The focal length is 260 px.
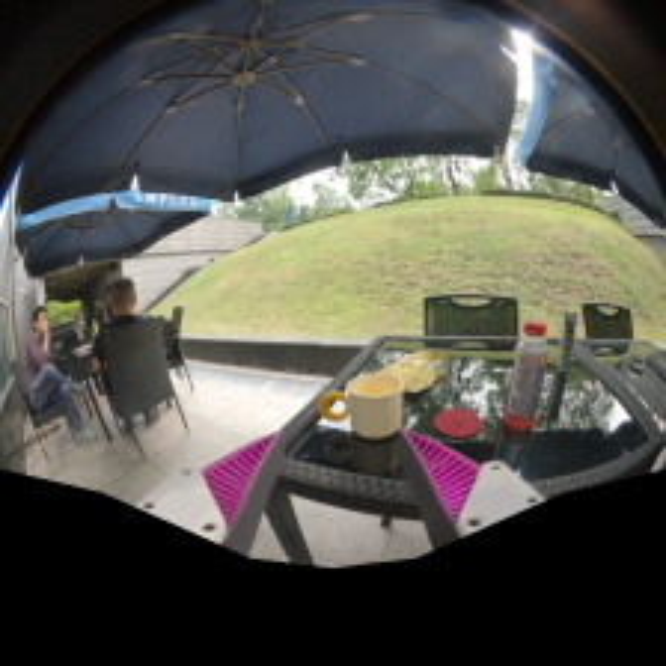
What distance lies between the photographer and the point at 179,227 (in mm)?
2664

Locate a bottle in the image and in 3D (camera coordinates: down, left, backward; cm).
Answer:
(530, 373), at (6.3, -30.3, -31.0)

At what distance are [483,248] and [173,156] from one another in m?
4.119

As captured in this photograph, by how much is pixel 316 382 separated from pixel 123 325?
70.03 inches

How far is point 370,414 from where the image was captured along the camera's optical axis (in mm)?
382

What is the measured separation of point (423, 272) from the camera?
139.44 inches

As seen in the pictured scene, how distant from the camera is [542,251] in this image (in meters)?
2.893

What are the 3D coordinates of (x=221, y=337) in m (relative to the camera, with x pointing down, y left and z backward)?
(0.067, 1.519, -3.310)

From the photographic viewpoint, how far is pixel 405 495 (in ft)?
0.853

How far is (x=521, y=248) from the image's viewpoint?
3086 mm

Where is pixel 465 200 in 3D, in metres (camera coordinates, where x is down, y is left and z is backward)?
(-2.547, -2.547, -4.079)

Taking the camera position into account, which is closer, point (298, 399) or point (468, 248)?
point (298, 399)

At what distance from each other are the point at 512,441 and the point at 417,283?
3377 mm

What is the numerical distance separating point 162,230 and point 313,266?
2.634 meters

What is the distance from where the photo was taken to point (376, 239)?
4.305 metres

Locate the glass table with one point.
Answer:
(581, 453)

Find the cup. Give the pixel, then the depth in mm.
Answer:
[373,408], 378 mm

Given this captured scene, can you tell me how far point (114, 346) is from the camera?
111.4 centimetres

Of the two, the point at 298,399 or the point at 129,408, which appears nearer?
the point at 129,408

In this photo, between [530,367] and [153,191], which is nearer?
[530,367]
